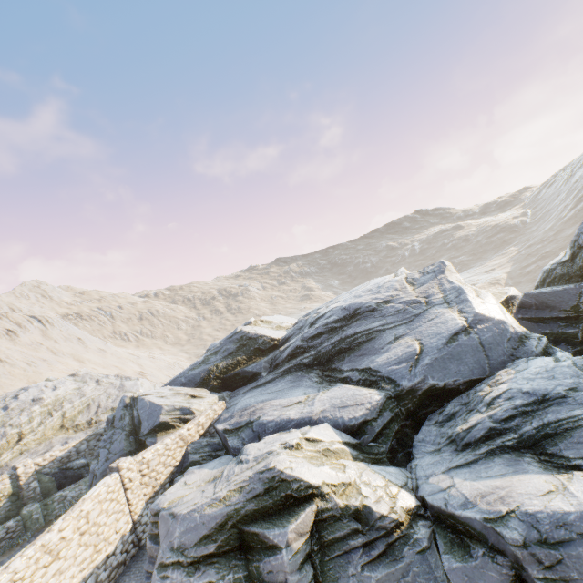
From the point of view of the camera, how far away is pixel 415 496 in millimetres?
8086

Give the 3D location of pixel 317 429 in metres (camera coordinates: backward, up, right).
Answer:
(-9.71, -4.60, 0.86)

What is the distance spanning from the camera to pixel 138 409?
1638cm

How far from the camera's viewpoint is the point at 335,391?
12430 mm

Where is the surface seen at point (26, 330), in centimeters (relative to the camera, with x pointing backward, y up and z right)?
(-6800, -903, -6173)

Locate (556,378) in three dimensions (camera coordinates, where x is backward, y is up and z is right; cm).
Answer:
(-850, -254, 772)

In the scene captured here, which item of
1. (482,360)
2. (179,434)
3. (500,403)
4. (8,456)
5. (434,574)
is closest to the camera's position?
(434,574)

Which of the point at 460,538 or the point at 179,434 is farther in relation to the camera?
the point at 179,434

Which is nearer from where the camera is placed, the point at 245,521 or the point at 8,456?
the point at 245,521

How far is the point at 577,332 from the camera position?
40.7ft

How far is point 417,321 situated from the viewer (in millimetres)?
13805

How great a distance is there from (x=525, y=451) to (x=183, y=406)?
14.7 metres

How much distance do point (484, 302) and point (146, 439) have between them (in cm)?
1717

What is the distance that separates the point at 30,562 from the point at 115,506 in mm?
2933

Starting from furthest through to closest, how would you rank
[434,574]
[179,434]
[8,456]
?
[8,456]
[179,434]
[434,574]

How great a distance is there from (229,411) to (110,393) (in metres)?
16.3

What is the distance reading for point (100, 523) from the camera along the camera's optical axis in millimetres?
10070

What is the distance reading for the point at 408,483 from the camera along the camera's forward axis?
8570mm

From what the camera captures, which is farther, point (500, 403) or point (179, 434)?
point (179, 434)

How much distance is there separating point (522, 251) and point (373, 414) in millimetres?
88780

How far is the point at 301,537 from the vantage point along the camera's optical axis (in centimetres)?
674

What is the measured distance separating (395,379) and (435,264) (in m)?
9.30

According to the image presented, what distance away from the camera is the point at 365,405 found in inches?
405
